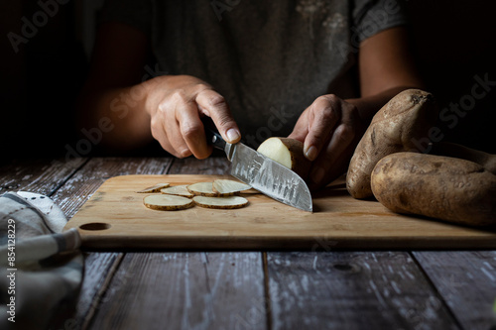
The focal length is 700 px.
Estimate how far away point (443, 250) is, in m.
0.637
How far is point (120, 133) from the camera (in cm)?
105.1
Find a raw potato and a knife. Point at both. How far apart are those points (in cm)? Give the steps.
Raw potato: pixel (391, 136), depth ≈ 74.8 cm
Knife: pixel (263, 172), depth ≈ 77.7 cm
Offset in the image plane ≈ 14.1 cm
Depth offset = 77.7 − 74.8 = 2.9 cm
Straight-line distance = √(offset in the image plane² + depth offset²) = √(14.1² + 2.9²) = 14.4 cm
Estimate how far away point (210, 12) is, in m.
1.105
